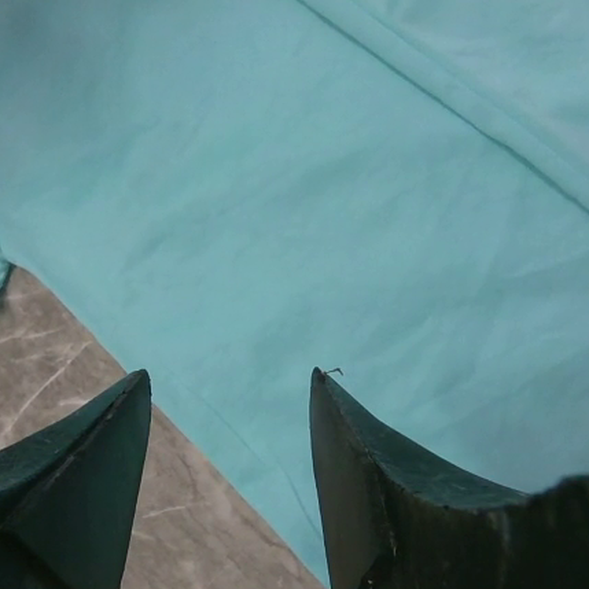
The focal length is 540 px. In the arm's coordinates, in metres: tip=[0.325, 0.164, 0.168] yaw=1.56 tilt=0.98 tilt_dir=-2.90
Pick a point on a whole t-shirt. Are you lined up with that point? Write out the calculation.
Whole t-shirt: at (411, 190)
Where the gripper would land if it went straight down: (339, 367)
Gap right in the image: about 0.039 m
Gap up in the image: about 0.093 m
Image right, in the arm's axes = (cos(yaw), sin(yaw)) = (cos(1.56), sin(1.56)) = (0.011, 1.000)
Image up, in the arm's axes = (-sin(yaw), cos(yaw)) = (-1.000, 0.011)
Move = gap right * image right + gap up * image up = 0.039 * (0.011, 1.000) + 0.093 * (-1.000, 0.011) = (-0.093, 0.040) m
Target = tip + move = (0.325, 0.164) + (-0.093, 0.040) = (0.232, 0.204) m
Distance to move = sqrt((-0.093)^2 + 0.040^2) = 0.101 m
Lined up (within 0.02 m)? 0.101 >= 0.02, so no
